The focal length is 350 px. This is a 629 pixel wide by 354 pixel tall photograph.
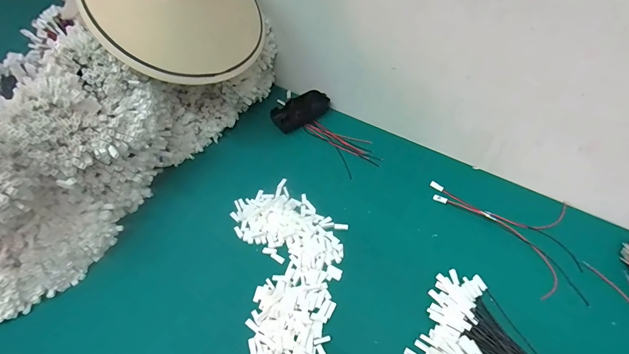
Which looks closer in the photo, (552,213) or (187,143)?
(552,213)

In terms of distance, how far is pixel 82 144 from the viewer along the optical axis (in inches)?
16.72

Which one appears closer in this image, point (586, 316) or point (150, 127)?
point (586, 316)

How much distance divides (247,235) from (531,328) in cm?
36.3

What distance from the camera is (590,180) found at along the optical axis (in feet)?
1.466

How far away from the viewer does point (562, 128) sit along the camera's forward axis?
0.425m

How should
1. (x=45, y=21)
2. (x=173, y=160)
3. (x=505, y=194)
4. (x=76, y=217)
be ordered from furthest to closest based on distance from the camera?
1. (x=45, y=21)
2. (x=173, y=160)
3. (x=505, y=194)
4. (x=76, y=217)

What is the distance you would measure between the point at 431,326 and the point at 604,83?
32.5cm

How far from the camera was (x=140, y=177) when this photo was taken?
509 millimetres

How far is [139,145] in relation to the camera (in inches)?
18.71

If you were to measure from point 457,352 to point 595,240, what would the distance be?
0.841ft

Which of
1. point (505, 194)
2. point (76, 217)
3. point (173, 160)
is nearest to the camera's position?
point (76, 217)

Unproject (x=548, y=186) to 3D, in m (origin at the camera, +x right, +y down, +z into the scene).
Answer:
(0.329, 0.013, 0.485)

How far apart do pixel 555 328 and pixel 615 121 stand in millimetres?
243

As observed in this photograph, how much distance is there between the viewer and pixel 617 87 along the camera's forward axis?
368mm

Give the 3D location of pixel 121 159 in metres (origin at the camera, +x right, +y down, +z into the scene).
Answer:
(-0.257, -0.024, 0.472)

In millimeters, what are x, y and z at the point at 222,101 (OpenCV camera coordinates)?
(-160, -131, 616)

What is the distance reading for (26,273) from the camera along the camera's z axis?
0.423 metres

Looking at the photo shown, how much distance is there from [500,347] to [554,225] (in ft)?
0.646

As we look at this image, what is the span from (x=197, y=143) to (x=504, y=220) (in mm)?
490

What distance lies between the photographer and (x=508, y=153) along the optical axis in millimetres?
492

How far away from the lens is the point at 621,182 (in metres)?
0.425

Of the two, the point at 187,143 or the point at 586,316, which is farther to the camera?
the point at 187,143
